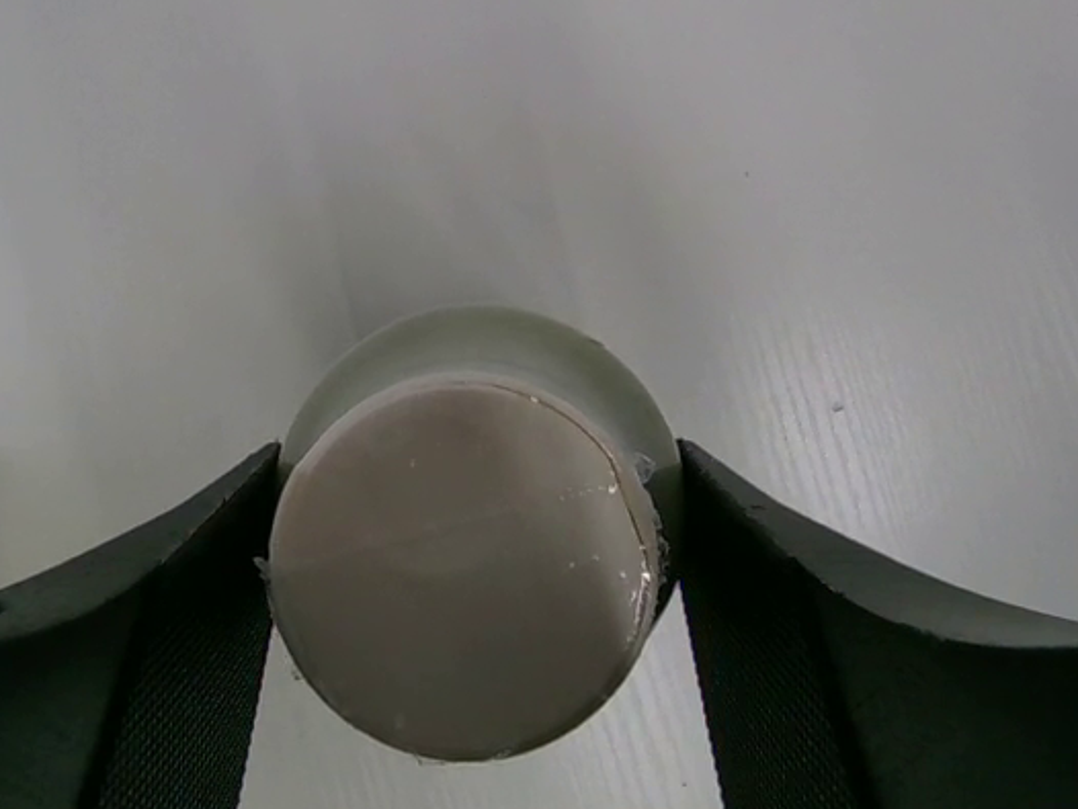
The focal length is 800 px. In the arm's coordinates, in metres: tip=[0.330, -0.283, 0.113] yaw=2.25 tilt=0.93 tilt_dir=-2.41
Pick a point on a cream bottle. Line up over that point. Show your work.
Cream bottle: at (453, 576)
Where the gripper would land: (480, 462)
Offset right in the image ≈ 0.001 m
Offset up in the image ≈ -0.010 m
Image right, in the arm's axes = (cos(yaw), sin(yaw)) = (cos(2.25), sin(2.25)) = (-0.628, 0.778)
Image up, in the arm's axes = (-sin(yaw), cos(yaw)) = (-0.778, -0.628)
Move = offset right × image right + offset up × image up = 0.001 × (-0.628, 0.778) + (-0.010) × (-0.778, -0.628) = (0.007, 0.007) m
Target = tip + move = (0.330, -0.283) + (0.007, 0.007) = (0.337, -0.276) m
Length of the move = √(0.007² + 0.007²) = 0.010 m
Already lined up (within 0.02 m)? 0.010 < 0.02, so yes
